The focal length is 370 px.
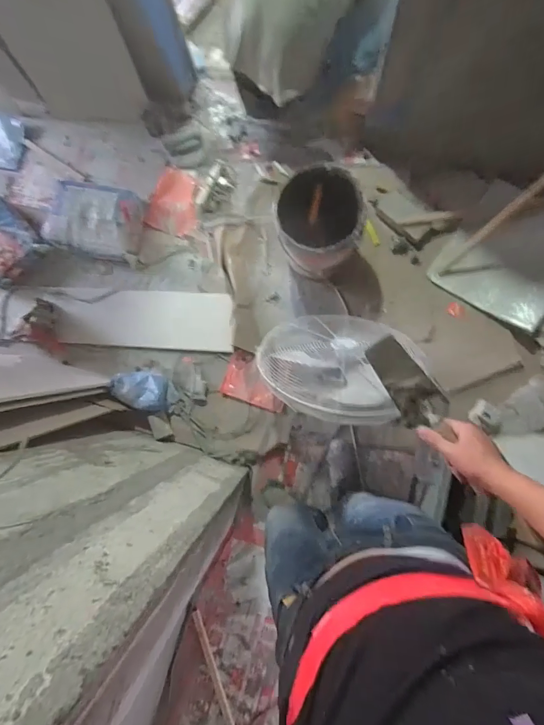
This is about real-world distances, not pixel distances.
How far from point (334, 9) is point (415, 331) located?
1.181 meters

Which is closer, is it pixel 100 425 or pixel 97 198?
pixel 100 425

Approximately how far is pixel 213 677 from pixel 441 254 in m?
1.945

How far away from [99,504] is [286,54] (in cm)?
162.8

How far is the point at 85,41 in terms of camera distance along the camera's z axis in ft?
4.856

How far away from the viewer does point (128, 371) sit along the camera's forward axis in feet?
5.430

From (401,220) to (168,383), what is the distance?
3.906 ft

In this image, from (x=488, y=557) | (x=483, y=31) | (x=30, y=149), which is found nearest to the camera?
(x=488, y=557)

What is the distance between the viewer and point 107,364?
182.9 centimetres

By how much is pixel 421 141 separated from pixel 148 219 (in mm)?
1195

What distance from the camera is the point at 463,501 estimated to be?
1247 mm

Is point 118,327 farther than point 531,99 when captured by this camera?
Yes

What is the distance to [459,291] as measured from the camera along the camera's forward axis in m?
1.497

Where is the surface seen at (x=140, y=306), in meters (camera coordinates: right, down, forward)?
(-0.629, -0.270, 1.786)

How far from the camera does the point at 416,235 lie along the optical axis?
1.530m

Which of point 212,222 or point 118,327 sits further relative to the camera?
point 118,327

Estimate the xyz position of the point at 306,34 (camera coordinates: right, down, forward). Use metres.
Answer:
(0.123, -1.180, 1.344)

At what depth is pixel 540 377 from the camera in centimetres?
138.7

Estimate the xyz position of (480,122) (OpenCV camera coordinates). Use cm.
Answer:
(74.9, -86.4, 134.1)

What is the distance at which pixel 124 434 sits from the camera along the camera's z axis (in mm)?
1431

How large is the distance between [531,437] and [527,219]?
0.803 metres

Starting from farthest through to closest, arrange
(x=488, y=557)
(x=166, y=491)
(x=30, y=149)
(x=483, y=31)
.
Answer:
(x=30, y=149)
(x=483, y=31)
(x=166, y=491)
(x=488, y=557)

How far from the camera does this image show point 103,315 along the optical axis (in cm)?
177.3
